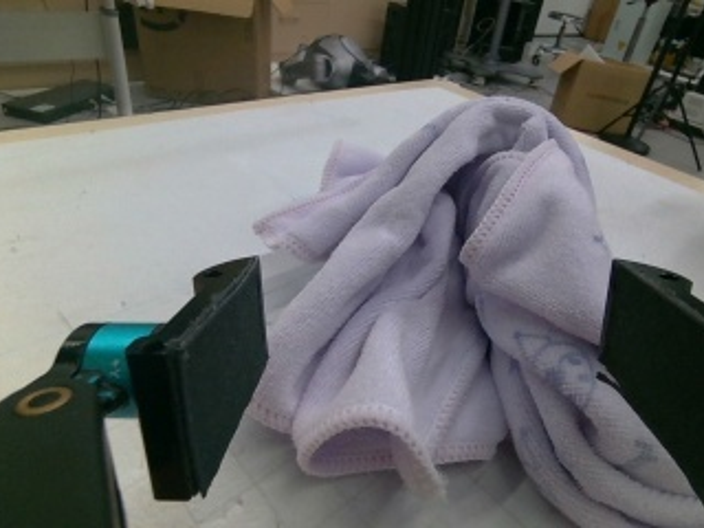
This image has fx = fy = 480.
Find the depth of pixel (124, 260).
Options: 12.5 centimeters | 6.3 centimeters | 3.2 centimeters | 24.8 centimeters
24.8 centimeters
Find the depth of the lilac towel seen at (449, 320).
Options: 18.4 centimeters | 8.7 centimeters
18.4 centimeters
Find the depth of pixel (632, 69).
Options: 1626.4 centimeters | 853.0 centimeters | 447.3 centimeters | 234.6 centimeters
234.6 centimeters
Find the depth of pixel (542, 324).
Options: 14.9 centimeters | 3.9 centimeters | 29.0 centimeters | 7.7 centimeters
14.9 centimeters
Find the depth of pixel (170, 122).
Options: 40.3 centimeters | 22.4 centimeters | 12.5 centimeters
40.3 centimeters
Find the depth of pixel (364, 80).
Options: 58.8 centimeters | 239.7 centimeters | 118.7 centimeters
239.7 centimeters
